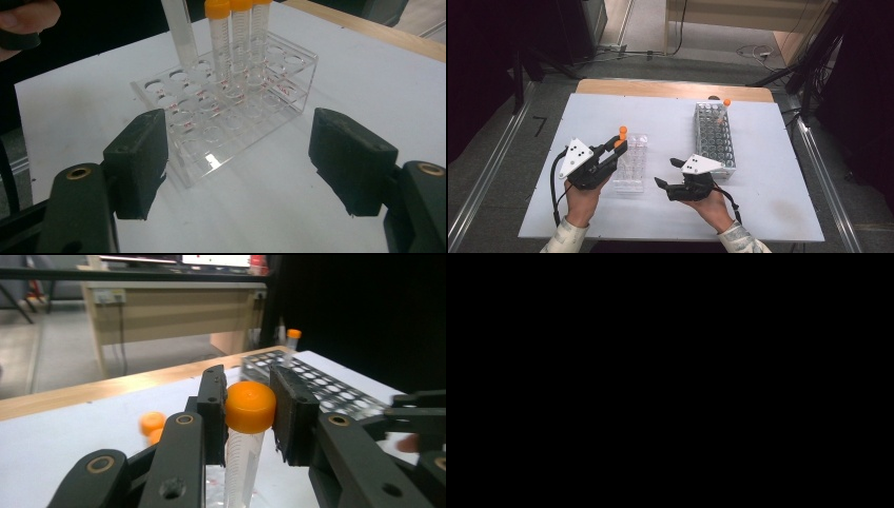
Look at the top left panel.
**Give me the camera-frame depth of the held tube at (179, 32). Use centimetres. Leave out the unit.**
15.5

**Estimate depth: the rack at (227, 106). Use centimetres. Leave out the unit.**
17.8

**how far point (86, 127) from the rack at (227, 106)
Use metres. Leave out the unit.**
0.188

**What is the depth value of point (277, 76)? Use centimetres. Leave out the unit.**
20.0

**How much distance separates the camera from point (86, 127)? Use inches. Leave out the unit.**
10.6

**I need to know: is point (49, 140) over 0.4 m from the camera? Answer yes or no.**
No

